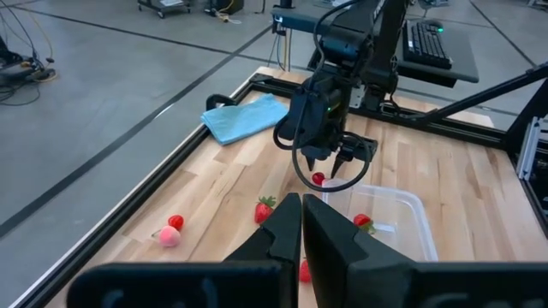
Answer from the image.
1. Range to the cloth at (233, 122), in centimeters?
Somewhere near 65.2 centimeters.
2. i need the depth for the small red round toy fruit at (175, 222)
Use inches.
Maybe 16.6 inches.
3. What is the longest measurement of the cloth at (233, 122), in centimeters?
About 19.5 centimeters.
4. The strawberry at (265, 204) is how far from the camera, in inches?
About 18.5 inches from the camera.
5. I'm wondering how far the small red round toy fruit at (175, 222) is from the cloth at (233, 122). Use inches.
The distance is about 11.7 inches.
